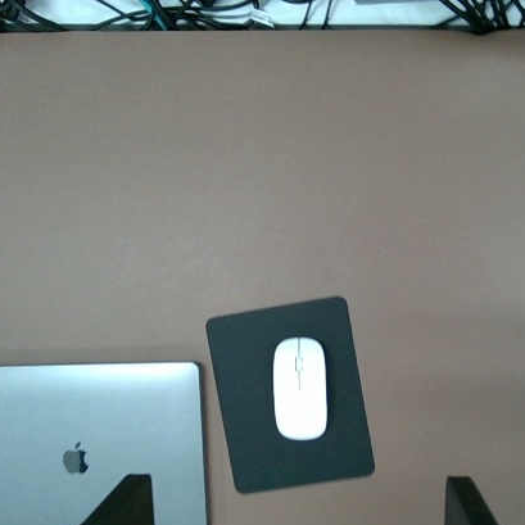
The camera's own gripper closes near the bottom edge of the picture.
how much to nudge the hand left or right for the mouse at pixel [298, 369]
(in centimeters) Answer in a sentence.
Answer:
Measured sideways from the fingers, the position of the mouse at pixel [298, 369] is 2.5cm left.
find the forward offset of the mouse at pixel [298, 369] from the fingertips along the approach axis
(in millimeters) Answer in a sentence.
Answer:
Along the tool axis, the mouse at pixel [298, 369] sits beyond the tool tip by 380mm.
